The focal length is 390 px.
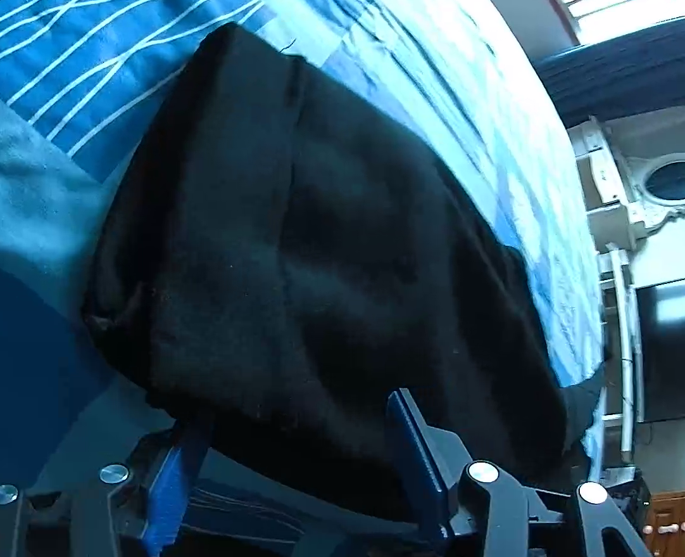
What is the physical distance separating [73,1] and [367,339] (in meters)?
0.186

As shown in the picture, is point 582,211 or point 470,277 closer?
point 470,277

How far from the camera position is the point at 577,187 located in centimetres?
124.6

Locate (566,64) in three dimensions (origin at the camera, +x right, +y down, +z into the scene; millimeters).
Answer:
(1778, -1660, 2322)

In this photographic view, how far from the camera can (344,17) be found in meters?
0.251

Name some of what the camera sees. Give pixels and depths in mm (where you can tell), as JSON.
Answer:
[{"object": "black pants", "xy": [302, 244], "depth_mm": 136}, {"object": "wooden cabinet", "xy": [682, 543]}, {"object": "dark screen", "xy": [675, 346]}]

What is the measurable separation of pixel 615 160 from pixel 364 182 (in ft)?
10.935

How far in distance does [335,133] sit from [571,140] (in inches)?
129.30

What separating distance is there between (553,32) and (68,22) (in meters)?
3.347

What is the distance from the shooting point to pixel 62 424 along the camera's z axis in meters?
0.091

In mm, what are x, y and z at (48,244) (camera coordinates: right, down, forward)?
(-85, -11, 90)

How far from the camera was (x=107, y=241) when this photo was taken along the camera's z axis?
3.80 inches

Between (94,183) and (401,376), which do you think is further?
(401,376)

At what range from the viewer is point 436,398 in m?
0.174

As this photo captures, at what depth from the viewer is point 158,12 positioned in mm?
132

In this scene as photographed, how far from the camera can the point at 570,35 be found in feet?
7.317

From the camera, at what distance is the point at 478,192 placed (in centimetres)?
34.3

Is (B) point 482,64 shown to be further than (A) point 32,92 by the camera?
Yes
